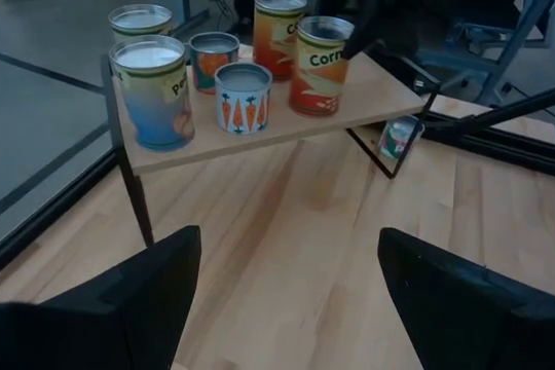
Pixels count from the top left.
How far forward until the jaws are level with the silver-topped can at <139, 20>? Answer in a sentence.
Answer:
The along-axis distance from the fingertips to the silver-topped can at <139, 20> works out to 0.307m.
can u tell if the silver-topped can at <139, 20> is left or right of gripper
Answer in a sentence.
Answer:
With respect to the fingers, the silver-topped can at <139, 20> is located on the left.
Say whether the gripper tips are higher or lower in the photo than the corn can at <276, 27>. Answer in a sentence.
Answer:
In the photo, the gripper tips appear lower than the corn can at <276, 27>.
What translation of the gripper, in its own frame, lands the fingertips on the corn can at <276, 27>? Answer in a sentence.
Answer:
The fingertips will meet the corn can at <276, 27> after a gripper-frame move of 0.002m to the right, 0.104m up and 0.366m forward.
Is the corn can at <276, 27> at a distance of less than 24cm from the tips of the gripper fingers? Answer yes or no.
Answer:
no
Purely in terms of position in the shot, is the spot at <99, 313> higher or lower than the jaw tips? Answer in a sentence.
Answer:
In the shot, the spot at <99, 313> appears lower than the jaw tips.
